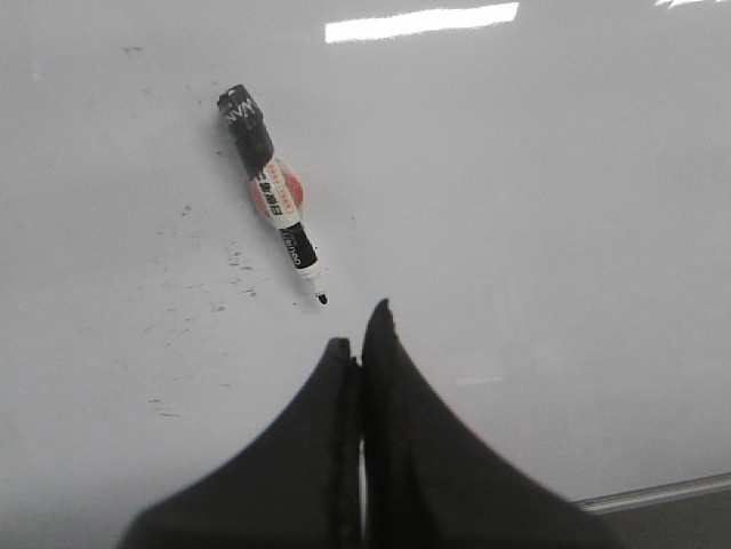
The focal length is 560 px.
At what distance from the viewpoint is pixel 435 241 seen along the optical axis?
36.4 centimetres

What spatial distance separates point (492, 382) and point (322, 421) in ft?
1.127

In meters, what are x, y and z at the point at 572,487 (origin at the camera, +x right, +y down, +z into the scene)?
(0.159, 0.182, 0.437)

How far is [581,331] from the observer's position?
39.8 centimetres

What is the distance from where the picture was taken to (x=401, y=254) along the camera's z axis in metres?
0.364

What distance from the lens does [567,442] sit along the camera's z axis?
1.393 feet

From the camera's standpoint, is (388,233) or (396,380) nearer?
(396,380)

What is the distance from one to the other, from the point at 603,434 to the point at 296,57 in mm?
344

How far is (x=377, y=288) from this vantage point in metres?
0.371

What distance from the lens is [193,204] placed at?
337 millimetres

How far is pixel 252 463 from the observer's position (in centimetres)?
7.0

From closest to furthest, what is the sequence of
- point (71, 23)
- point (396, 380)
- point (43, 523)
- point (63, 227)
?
point (396, 380) → point (71, 23) → point (63, 227) → point (43, 523)

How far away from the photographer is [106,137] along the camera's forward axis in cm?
31.8

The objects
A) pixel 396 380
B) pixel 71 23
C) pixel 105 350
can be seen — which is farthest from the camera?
pixel 105 350

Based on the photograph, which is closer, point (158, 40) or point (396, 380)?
point (396, 380)

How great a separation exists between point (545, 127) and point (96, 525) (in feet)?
1.340

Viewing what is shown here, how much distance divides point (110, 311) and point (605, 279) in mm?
325

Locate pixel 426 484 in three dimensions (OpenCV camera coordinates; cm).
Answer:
(0.7, 2.6, 6.4)

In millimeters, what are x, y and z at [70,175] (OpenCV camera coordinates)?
(-168, -43, 323)

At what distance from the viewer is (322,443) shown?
76mm

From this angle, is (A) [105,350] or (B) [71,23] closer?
(B) [71,23]

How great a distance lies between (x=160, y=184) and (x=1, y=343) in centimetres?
14.5

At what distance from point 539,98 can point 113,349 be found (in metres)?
0.307
